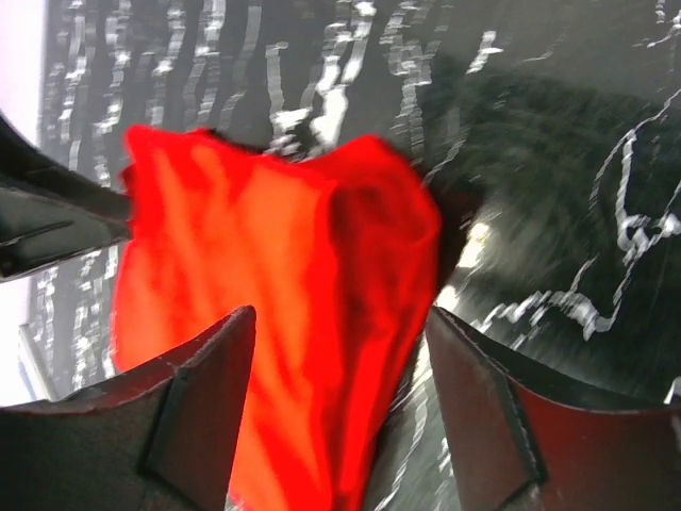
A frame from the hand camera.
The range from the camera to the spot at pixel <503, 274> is 6.5 in.
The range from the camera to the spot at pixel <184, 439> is 3.3 in.
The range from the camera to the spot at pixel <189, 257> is 10.2 in.
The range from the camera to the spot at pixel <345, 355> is 7.3 in.
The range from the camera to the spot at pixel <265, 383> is 8.3 in.
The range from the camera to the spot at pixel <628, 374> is 5.5 in.
